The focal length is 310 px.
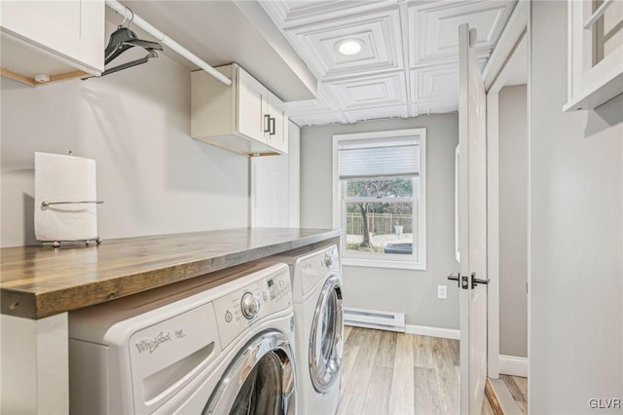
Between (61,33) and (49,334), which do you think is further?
(61,33)

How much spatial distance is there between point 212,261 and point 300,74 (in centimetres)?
157

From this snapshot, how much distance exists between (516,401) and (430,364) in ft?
2.06

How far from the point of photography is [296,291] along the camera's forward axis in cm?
125

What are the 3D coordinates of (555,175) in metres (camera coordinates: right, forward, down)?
(0.95, 1.21, -0.12)

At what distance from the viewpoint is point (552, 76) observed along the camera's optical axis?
1.25 meters

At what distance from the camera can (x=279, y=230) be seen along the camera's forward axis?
216 cm

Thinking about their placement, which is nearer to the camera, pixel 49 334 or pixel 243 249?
pixel 49 334

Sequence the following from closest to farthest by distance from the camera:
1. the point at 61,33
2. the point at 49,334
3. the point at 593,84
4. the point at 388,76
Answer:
the point at 49,334
the point at 593,84
the point at 61,33
the point at 388,76

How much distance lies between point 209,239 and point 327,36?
1.34 metres

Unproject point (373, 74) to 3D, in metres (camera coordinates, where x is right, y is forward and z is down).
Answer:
(0.45, 2.27, -0.97)

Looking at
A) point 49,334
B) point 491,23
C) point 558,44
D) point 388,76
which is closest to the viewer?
point 49,334

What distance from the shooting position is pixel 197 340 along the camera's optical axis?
0.65 m

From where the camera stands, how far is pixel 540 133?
1.34m

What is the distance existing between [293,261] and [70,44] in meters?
0.99

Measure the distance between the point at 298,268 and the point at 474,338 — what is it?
1.15 m

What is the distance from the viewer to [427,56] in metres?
2.03

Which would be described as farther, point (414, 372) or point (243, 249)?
point (414, 372)

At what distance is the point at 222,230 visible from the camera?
203cm

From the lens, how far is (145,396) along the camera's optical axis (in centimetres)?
54

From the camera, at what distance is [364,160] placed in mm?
3521

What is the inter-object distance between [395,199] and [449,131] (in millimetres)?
876

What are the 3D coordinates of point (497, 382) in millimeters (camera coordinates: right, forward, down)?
(1385, 2305, 1298)
